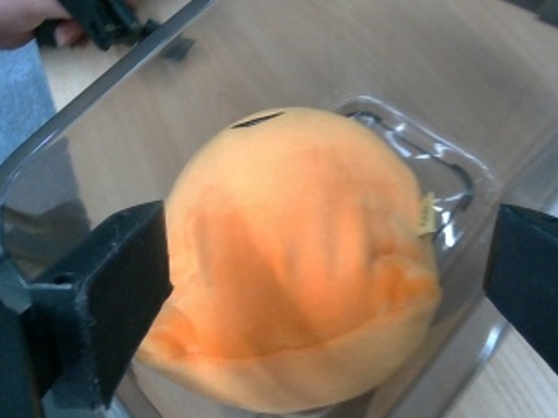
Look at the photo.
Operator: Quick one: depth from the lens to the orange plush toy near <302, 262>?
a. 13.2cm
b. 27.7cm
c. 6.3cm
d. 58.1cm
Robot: a.
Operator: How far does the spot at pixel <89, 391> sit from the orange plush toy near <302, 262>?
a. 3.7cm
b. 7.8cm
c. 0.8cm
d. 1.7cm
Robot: b.
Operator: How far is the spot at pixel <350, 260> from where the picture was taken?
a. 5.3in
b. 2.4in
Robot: a.
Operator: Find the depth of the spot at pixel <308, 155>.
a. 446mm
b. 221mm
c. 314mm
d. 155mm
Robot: d.
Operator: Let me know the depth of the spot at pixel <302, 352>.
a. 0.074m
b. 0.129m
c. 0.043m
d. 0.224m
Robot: b.
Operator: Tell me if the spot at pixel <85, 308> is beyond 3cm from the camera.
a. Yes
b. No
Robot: a.
